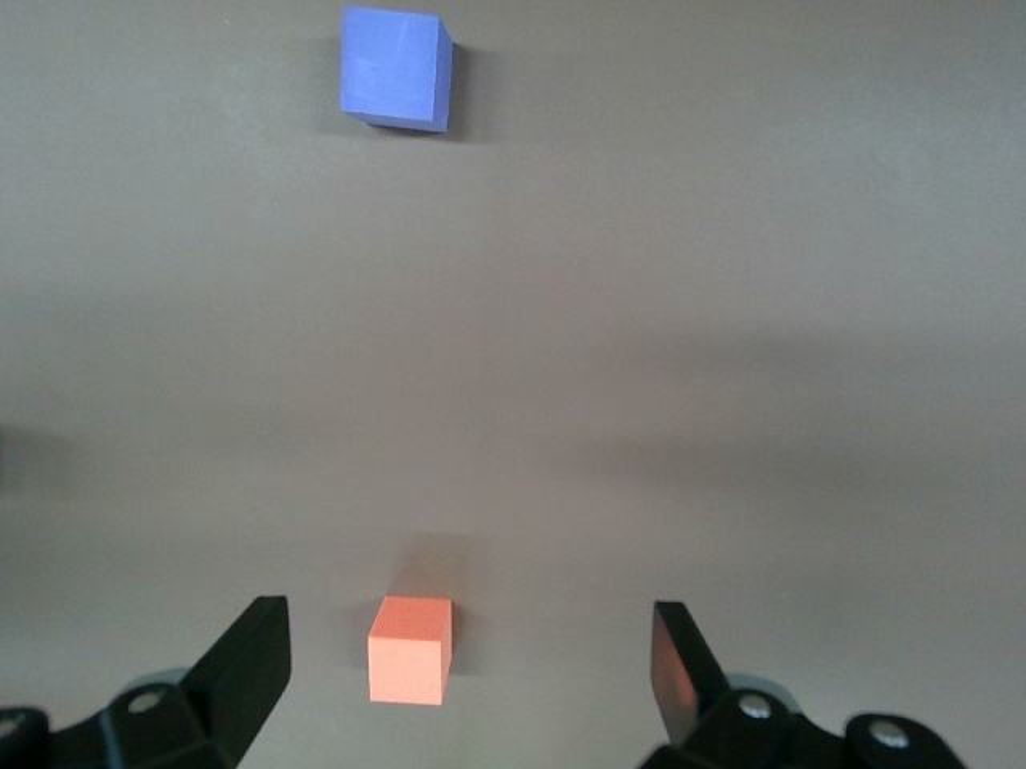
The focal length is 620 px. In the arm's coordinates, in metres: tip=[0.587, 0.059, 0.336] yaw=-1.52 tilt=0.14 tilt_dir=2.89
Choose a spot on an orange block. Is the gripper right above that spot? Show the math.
Orange block: pixel (409, 649)
Where the gripper would land: (516, 356)
Error right in the image ≈ -0.090 m
Error up in the image ≈ -0.233 m
Image right, in the arm's axes = (cos(yaw), sin(yaw)) = (cos(-1.52), sin(-1.52)) = (0.051, -0.999)
Image up, in the arm's axes = (-sin(yaw), cos(yaw)) = (0.999, 0.051)
Move = error right · image right + error up · image up = -0.090 · (0.051, -0.999) + (-0.233) · (0.999, 0.051) = (-0.237, 0.078) m
Target = tip + move = (0.587, 0.059) + (-0.237, 0.078) = (0.350, 0.137) m
Length of the move = √((-0.237)² + 0.078²) = 0.250 m
Lined up (within 0.02 m)? 0.250 ≥ 0.02, so no
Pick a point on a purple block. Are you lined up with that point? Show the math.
Purple block: pixel (396, 66)
Where the gripper would land: (516, 356)
Error right in the image ≈ -0.069 m
Error up in the image ≈ 0.197 m
Image right, in the arm's axes = (cos(yaw), sin(yaw)) = (cos(-1.52), sin(-1.52)) = (0.051, -0.999)
Image up, in the arm's axes = (-sin(yaw), cos(yaw)) = (0.999, 0.051)
Move = error right · image right + error up · image up = -0.069 · (0.051, -0.999) + 0.197 · (0.999, 0.051) = (0.193, 0.079) m
Target = tip + move = (0.587, 0.059) + (0.193, 0.079) = (0.780, 0.138) m
Length of the move = √(0.193² + 0.079²) = 0.209 m
Lined up (within 0.02 m)? 0.209 ≥ 0.02, so no
